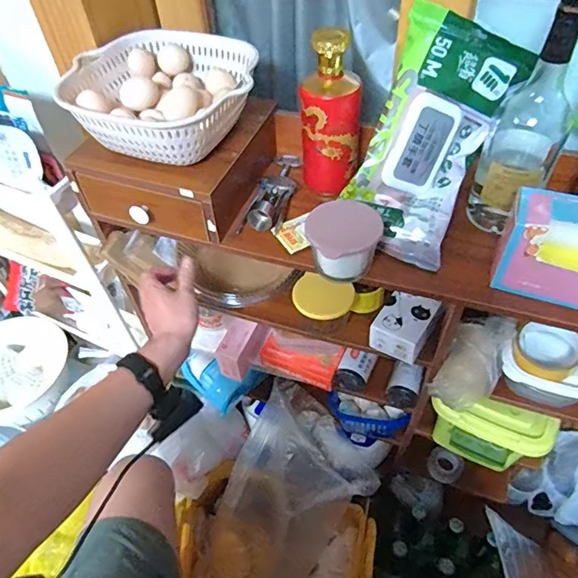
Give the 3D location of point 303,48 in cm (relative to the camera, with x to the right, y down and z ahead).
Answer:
(2.4, -39.9, 77.7)

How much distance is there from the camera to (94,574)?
1.985ft

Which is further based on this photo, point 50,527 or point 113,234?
point 113,234

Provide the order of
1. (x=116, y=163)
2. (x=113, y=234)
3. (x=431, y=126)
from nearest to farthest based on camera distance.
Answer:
(x=431, y=126) → (x=116, y=163) → (x=113, y=234)

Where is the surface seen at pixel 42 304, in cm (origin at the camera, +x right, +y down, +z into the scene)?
(-60.3, 3.8, 114.7)

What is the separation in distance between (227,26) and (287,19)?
13.2 centimetres

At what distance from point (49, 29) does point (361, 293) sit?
23.75 inches

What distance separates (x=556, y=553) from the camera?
3.697 feet

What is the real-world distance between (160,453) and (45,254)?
18.08 inches

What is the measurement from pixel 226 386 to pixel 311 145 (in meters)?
0.518

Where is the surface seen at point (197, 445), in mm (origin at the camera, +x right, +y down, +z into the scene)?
(-193, 330, 987)

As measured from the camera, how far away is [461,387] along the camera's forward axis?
0.646 metres

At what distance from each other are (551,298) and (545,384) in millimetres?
156

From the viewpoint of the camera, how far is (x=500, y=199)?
59.0 cm

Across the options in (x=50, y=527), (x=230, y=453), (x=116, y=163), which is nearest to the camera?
(x=50, y=527)

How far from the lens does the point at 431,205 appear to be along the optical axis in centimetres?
60.7

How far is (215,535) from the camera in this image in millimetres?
1001

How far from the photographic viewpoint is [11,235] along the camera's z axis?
0.921m

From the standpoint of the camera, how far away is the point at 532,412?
2.346 ft

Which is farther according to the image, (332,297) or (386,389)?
(386,389)

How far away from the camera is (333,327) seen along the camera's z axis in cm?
74.4

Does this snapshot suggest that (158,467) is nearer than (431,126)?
No

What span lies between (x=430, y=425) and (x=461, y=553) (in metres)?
0.336
